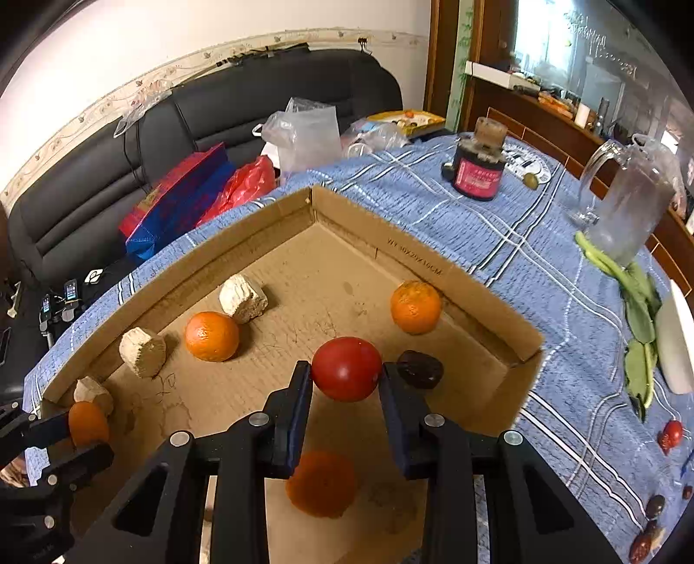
toward the shallow cardboard box at column 328, row 263, the camera-relative depth direction for the red tomato at column 345, row 367: farther
Vertical direction of the red tomato at column 345, row 367 from the shallow cardboard box at column 328, row 263 in the frame: down
